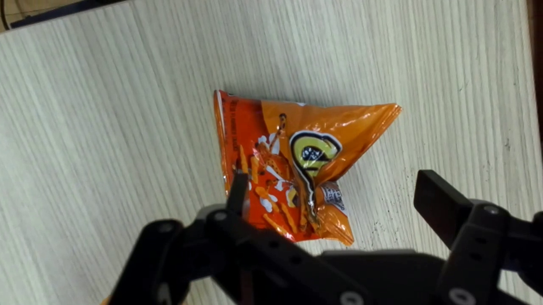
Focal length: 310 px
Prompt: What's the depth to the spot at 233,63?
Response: 22 cm

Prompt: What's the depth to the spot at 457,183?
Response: 25 cm

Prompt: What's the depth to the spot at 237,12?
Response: 21 cm

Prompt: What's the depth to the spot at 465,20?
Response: 23 cm

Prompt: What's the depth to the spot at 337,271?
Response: 8 cm

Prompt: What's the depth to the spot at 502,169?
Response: 26 cm

